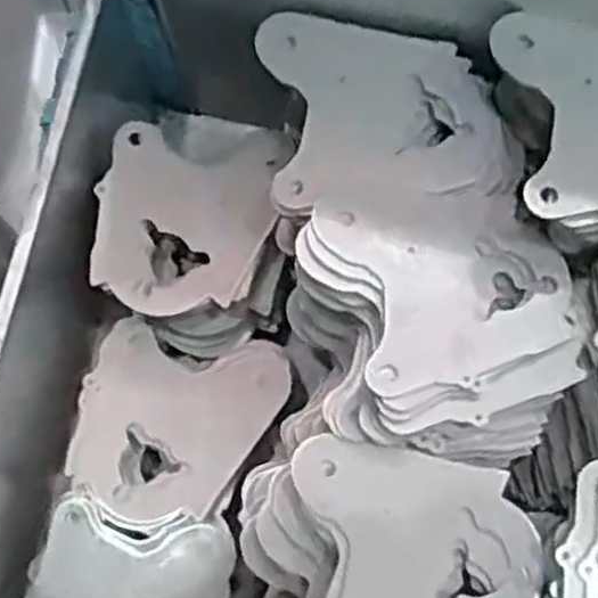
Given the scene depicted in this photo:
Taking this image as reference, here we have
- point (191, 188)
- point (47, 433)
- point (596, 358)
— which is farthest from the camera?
point (47, 433)

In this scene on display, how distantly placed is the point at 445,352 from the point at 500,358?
3.4 centimetres

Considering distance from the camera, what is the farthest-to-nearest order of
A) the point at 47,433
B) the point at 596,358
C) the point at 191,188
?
the point at 47,433 > the point at 191,188 > the point at 596,358

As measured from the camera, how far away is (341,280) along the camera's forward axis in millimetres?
528

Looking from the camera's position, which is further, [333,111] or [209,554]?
[209,554]

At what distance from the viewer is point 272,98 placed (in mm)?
757

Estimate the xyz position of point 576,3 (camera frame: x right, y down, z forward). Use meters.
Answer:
(0.169, -0.179, 0.531)

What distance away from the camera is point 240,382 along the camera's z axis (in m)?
0.65

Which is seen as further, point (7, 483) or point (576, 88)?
point (7, 483)

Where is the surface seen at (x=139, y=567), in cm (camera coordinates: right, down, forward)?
(-11.7, 19.7, 63.1)

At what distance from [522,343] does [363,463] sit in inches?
4.72

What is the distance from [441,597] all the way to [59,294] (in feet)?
1.20

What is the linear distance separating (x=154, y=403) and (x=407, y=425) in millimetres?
220

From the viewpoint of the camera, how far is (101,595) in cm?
62.7

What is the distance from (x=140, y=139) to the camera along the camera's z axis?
63.1 centimetres

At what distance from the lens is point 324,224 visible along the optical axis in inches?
21.11

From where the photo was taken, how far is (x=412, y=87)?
1.881 feet

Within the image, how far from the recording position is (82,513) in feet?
2.08

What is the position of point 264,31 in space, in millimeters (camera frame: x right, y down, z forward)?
(-23, -177, 582)

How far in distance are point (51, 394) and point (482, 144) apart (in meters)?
0.39

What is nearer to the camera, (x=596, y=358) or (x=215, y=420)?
(x=596, y=358)

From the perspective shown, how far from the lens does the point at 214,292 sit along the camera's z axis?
1.958 ft

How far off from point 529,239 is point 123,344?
0.994 feet
